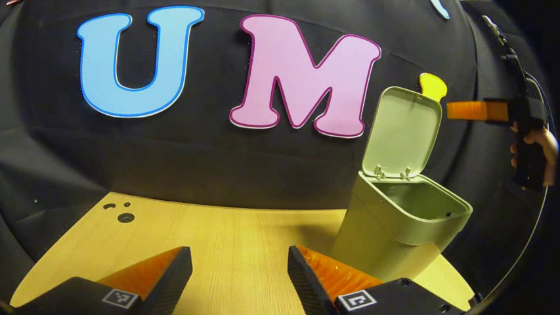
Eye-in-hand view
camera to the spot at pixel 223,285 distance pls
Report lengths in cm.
It's 35.6 centimeters away.
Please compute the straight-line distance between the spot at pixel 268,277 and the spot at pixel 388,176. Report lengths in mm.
Straight line: 360 millimeters.
